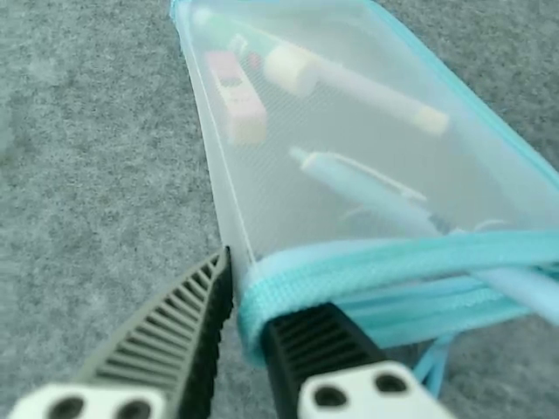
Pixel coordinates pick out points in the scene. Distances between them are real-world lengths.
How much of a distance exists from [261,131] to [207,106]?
1.26 inches

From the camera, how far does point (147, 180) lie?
198mm

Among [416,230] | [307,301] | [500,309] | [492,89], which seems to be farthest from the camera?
[492,89]

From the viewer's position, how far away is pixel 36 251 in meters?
0.185

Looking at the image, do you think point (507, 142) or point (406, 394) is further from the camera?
point (507, 142)

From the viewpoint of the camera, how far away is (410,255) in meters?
0.112

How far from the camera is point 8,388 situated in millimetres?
166

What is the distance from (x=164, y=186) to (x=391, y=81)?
0.447 ft

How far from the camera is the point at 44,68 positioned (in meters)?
0.216

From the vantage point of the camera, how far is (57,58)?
0.219 metres

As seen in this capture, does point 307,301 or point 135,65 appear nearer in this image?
point 307,301

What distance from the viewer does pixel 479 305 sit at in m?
0.138

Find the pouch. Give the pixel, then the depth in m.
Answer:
(367,157), 0.198 m

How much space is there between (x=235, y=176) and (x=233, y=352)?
3.10 inches

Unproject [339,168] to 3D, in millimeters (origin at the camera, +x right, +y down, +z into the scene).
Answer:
(30, -21, 193)

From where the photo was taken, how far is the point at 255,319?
101mm

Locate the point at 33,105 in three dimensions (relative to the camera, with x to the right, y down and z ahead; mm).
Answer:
(-129, -57, 209)

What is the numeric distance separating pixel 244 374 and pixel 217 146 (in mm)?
106
